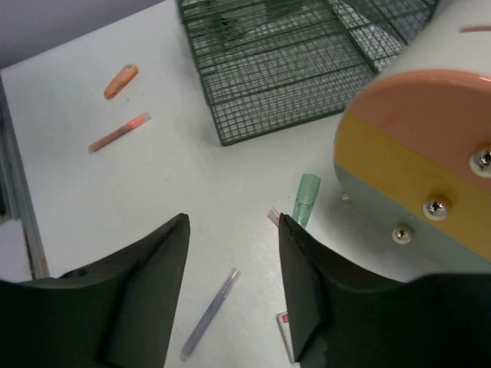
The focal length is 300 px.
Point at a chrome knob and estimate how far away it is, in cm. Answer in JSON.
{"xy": [403, 233], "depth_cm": 33.1}
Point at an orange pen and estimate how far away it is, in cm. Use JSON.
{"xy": [128, 72], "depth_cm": 57.9}
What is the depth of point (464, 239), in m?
0.28
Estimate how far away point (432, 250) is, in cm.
32.8
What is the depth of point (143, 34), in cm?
64.8
